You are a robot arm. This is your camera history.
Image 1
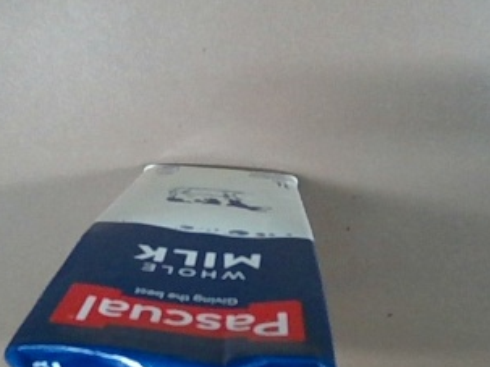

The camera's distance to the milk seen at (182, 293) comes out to 0.150 metres.
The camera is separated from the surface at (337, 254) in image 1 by 0.324 metres.
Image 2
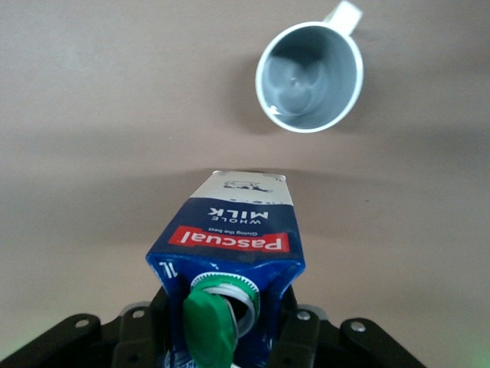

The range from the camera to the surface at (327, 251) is 0.384 metres.
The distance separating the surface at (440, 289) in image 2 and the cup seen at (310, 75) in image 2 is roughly 0.334 metres.
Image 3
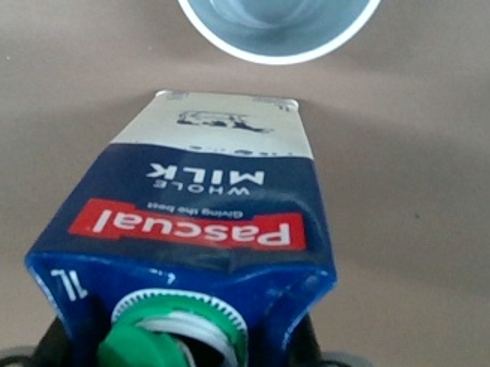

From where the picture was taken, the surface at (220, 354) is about 0.127 metres away.
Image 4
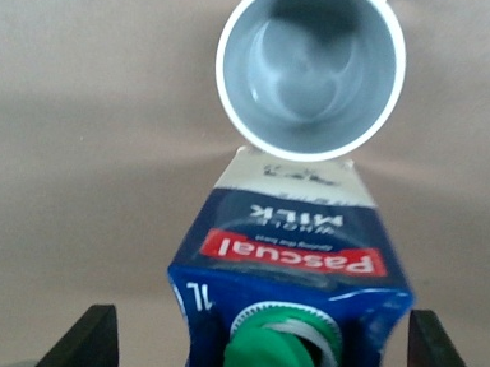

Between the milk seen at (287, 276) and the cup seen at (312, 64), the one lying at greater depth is the cup.
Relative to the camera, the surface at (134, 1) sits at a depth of 0.302 metres.
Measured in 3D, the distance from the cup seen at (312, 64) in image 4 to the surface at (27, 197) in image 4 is 0.207 metres.
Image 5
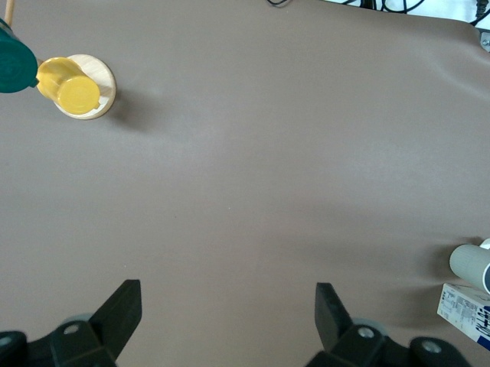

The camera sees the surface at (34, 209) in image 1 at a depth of 0.320 metres.
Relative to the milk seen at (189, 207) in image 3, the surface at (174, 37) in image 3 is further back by 0.153 metres.
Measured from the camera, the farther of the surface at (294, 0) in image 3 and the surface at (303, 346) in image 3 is the surface at (294, 0) in image 3.
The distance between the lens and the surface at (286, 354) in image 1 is 0.126 metres.
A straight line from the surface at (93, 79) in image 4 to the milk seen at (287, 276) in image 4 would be 0.225 metres long.
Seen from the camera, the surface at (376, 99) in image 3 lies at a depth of 0.315 metres.
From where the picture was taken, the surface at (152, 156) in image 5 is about 0.623 metres away.
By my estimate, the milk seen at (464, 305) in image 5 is 0.593 metres from the camera.
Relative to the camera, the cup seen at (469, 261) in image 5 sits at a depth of 0.588 metres.
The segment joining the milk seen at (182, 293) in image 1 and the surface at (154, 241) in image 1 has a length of 0.035 metres.
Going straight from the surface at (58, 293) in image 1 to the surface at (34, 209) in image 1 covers 0.188 metres.
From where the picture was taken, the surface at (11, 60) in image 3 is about 0.310 metres away.
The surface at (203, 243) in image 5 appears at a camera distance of 0.639 metres.
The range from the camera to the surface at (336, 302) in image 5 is 0.128 metres.
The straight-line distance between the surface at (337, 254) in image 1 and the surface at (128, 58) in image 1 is 0.144 metres.
